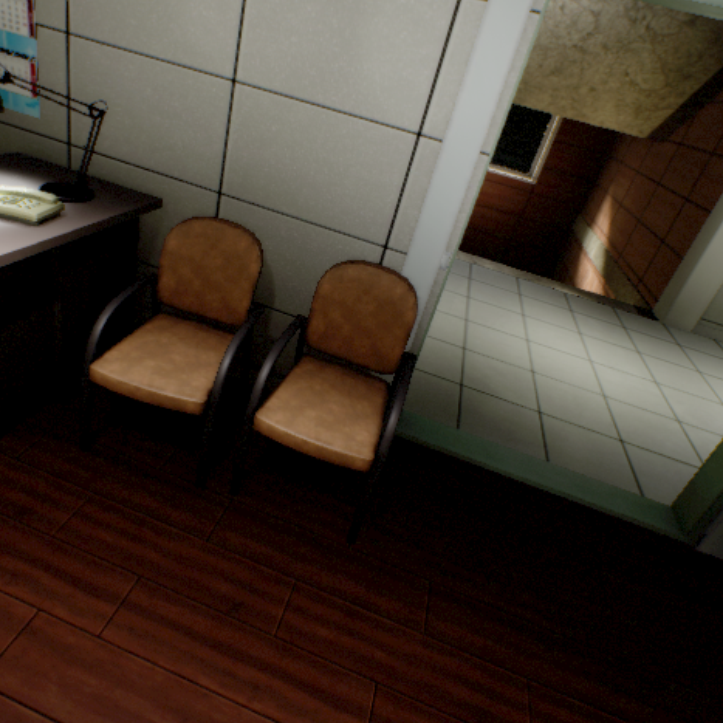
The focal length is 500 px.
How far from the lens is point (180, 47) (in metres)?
1.92

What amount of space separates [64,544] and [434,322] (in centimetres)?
285

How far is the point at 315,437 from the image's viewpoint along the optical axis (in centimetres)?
182

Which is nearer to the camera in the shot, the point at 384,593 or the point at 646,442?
the point at 384,593

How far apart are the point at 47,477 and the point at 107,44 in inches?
72.3

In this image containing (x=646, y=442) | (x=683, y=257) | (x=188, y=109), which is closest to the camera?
(x=188, y=109)

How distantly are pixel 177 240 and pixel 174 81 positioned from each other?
2.29 feet

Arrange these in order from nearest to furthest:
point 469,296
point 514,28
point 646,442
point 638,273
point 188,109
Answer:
point 514,28 → point 188,109 → point 646,442 → point 469,296 → point 638,273

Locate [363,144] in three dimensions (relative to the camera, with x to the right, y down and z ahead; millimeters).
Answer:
(2, -905, 1969)

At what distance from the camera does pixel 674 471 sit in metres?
3.07

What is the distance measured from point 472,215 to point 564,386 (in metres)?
7.11

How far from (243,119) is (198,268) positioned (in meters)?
0.67

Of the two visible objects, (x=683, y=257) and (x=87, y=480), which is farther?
(x=683, y=257)

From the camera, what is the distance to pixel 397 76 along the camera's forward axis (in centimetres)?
182

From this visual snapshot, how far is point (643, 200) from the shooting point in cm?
666

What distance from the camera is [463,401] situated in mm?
3087

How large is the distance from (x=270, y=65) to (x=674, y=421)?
340 cm

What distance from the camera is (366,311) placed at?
6.90 feet

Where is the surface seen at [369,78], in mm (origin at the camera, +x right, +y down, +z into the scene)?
(27, -1118, 1840)

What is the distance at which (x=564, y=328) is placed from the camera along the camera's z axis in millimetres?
4449

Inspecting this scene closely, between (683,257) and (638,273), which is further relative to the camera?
(638,273)

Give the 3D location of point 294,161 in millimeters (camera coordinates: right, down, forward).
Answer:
(-294, -877, 2063)

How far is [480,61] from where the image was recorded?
1.72 metres
